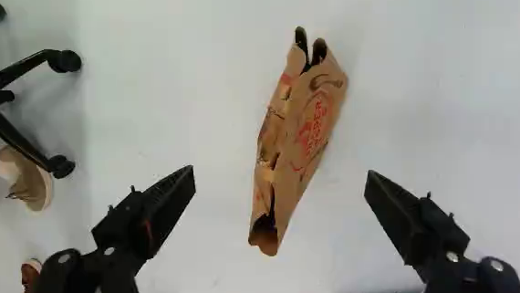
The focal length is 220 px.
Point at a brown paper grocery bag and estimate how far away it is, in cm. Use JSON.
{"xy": [307, 98], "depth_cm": 40.4}
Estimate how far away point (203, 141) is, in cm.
73.3
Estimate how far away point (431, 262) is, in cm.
10.7
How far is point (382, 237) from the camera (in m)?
0.700
